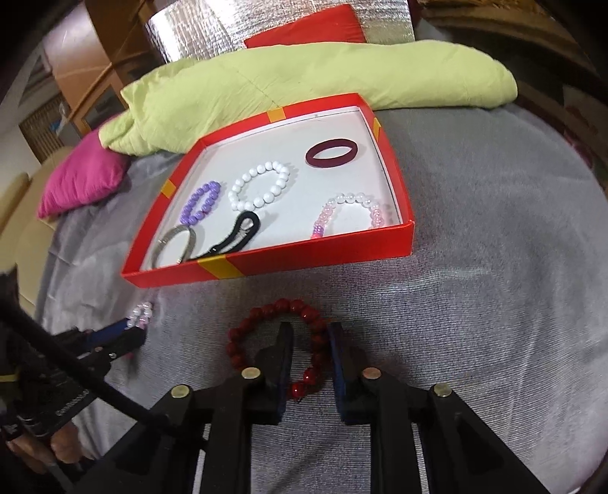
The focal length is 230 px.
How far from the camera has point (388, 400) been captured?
2.52 inches

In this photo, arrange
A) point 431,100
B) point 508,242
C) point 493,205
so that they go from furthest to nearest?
point 431,100
point 493,205
point 508,242

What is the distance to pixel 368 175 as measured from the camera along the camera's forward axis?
7.29 inches

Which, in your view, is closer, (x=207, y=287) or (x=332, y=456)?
(x=332, y=456)

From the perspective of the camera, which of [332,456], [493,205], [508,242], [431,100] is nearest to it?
[332,456]

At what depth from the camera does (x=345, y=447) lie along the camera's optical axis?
0.305 ft

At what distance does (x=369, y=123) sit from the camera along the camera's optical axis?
0.218 m

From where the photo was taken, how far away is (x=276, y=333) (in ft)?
0.450

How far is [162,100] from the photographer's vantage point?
28.7 cm

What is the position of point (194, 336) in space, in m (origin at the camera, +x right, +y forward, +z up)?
(-0.083, 0.152, -0.050)

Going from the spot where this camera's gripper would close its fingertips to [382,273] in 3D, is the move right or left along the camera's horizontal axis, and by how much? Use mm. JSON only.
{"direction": "right", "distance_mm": 45}

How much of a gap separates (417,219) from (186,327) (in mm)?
191

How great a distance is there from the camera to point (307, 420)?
10.6 cm

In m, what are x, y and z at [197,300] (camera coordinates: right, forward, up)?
(-0.088, 0.169, -0.025)

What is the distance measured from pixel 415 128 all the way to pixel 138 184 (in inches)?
22.93

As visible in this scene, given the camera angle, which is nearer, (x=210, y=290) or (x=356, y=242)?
(x=356, y=242)

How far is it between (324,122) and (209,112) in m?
0.207

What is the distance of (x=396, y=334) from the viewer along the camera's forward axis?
0.117 m

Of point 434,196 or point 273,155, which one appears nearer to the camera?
point 434,196

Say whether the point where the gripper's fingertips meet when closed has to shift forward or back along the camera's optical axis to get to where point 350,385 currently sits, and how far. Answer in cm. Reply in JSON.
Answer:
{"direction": "back", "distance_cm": 5.5}

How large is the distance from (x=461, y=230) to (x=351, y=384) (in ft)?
0.436

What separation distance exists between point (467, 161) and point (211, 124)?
386 millimetres

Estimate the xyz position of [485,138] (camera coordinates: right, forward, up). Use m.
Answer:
(0.218, 0.192, 0.159)

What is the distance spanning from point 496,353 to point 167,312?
0.239m

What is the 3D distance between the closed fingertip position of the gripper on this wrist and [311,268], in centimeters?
4.4

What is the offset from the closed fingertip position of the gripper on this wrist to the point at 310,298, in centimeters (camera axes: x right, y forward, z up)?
(0.1, 1.4, 1.8)

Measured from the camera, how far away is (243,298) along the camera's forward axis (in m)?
0.158
